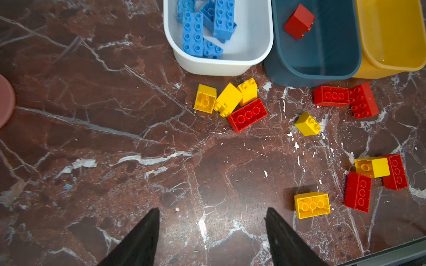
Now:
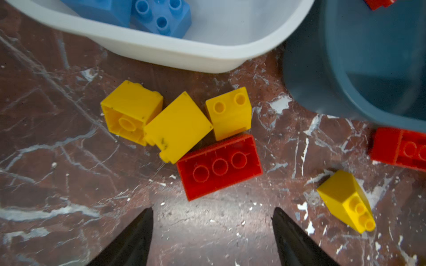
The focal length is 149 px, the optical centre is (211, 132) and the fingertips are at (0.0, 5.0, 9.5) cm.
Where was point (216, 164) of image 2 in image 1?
[246, 113]
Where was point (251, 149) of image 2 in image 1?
[260, 104]
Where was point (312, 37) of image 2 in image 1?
[274, 53]
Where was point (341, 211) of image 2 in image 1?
[306, 127]
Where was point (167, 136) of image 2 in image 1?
[226, 101]
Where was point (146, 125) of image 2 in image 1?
[216, 98]
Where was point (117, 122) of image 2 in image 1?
[200, 101]
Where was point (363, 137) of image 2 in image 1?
[309, 96]
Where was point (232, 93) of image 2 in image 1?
[248, 80]
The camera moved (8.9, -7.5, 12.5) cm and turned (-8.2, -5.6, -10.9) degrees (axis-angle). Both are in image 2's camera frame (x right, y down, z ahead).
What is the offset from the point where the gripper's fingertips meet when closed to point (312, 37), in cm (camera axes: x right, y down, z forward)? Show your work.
Match in image 1: (274, 53)
Lens distortion: small
Without the rotation = (274, 53) rotated by (8.2, 5.6, 10.9) degrees = (317, 35)
Parallax in x = 317 - 312 = 5 px, too small to triangulate
Depth: about 8.6 cm
Right of the camera: about 5.8 cm
Down from the camera: about -5.2 cm
Offset = (right, down, depth) - fingertips = (5.8, -5.2, 8.6) - (0.0, 5.0, 9.5) = (5.8, -10.2, -0.9) cm
If I closed now, would that point be between the fingertips? no
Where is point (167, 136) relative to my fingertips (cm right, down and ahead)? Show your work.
Match in image 1: (226, 101)
Lens distortion: small
Without the rotation = (226, 101) rotated by (8.2, 5.6, 10.9) degrees = (250, 82)
Parallax in x = 250 - 167 = 83 px
Pixels from centre = 250 - 211 = 39 px
Depth = (focal length * move right - pixels from centre * move ahead) / parallax = (149 * 8.9 - 39 * 12.5) / 83 = (1326.1 - 487.5) / 83 = 838.6 / 83 = 10.1 cm
Right of the camera = (x - centre x) * depth / focal length = (167 - 211) * 10.1 / 149 = -3.0 cm
Down from the camera = (y - centre y) * depth / focal length = (136 - 132) * 10.1 / 149 = 0.3 cm
Offset = (right, down, depth) - fingertips = (-3.0, 0.3, 10.1) - (0.0, 5.0, 9.5) = (-3.0, -4.7, 0.6) cm
If I closed now, would that point be between the fingertips? no
